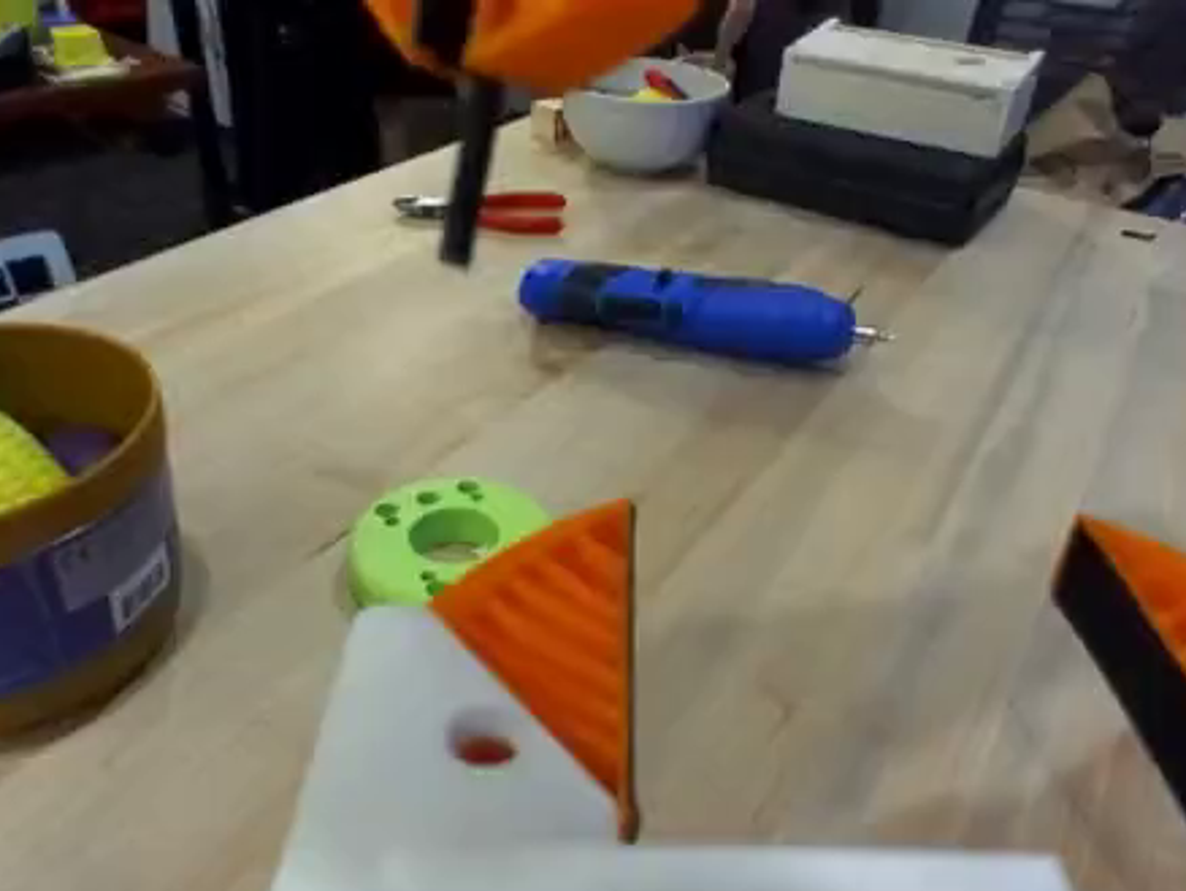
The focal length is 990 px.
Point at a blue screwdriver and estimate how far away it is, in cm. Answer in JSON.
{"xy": [735, 315], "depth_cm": 57.9}
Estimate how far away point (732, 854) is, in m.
0.104
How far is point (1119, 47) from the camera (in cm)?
167.8
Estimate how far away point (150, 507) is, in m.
0.342
